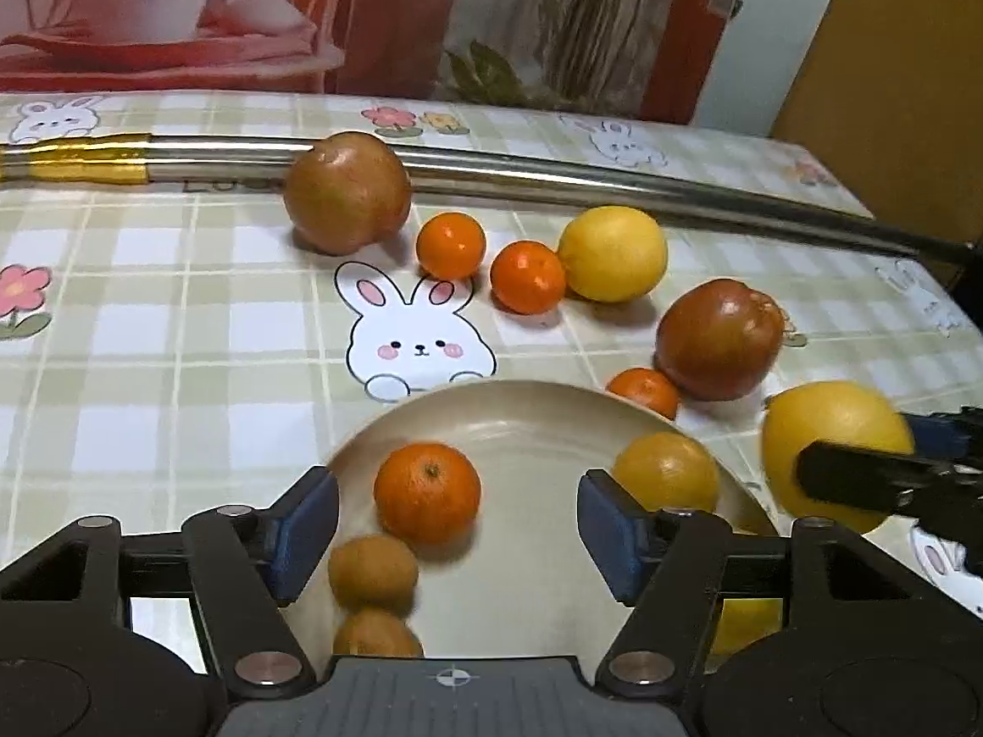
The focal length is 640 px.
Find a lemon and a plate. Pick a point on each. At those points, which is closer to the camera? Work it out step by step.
Lemon: pixel (614, 251), depth ≈ 32.7 cm
Plate: pixel (519, 590), depth ≈ 21.9 cm
Comparison: 21.9 < 32.7
Closer to the camera: plate
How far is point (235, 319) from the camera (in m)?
0.289
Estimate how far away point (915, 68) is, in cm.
53.1
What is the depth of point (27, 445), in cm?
21.3
